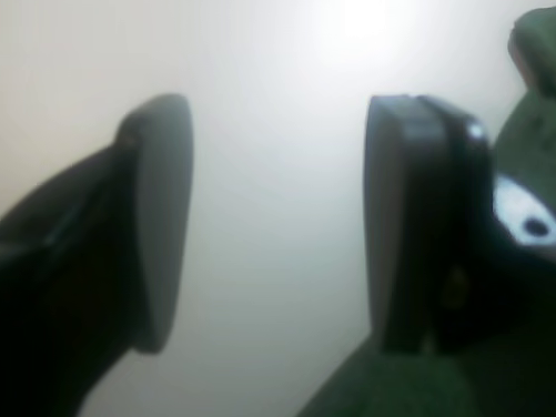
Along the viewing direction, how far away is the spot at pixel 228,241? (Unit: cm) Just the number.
31.6
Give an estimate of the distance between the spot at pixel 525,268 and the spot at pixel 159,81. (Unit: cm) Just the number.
30.9
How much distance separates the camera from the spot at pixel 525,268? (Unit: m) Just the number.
0.078
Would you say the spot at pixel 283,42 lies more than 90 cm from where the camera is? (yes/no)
no
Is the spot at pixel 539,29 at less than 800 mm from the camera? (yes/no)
yes
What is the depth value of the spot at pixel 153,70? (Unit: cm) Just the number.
36.0
